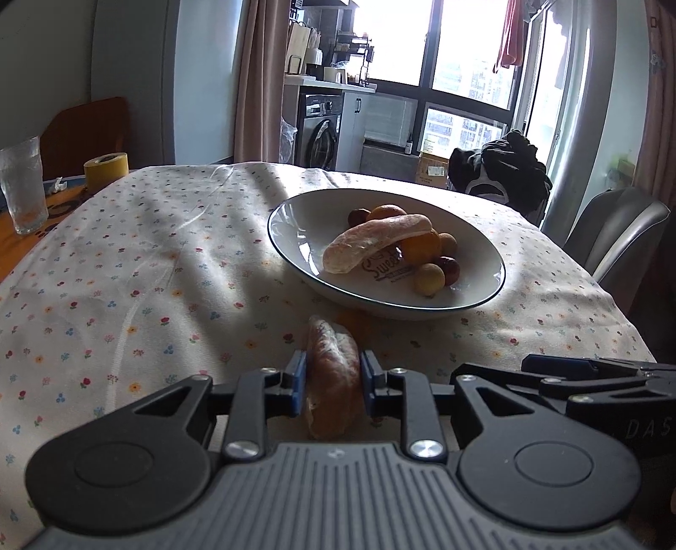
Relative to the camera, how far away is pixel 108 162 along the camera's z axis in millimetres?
368

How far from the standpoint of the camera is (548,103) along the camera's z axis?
1439 mm

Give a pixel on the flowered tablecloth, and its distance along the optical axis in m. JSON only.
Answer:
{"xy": [148, 296], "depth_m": 0.210}

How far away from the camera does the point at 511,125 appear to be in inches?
83.07

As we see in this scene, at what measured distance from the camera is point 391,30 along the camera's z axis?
2.089 metres

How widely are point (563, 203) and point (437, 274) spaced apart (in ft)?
4.056

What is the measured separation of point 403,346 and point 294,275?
0.104m

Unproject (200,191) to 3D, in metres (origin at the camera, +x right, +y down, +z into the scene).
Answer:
(-0.184, -0.125, 0.393)

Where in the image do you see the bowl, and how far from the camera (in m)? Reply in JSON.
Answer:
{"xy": [296, 220], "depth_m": 0.283}

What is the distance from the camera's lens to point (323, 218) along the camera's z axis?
31.0cm

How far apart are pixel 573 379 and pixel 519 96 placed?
2.675m

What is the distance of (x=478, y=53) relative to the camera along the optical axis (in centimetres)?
190.1

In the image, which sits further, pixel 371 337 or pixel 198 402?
pixel 371 337

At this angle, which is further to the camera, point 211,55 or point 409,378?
point 211,55

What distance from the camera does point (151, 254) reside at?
0.254 meters

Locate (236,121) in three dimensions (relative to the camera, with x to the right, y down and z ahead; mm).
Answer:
(-377, -623, 1065)

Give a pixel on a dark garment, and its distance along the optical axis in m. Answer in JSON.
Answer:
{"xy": [503, 169], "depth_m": 1.036}

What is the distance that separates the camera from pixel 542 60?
53.59 inches

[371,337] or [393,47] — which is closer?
[371,337]

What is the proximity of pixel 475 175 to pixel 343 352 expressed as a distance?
1.212m

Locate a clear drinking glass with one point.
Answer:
(23, 186)

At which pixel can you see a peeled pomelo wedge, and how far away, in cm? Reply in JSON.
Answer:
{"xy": [334, 377], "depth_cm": 12.1}
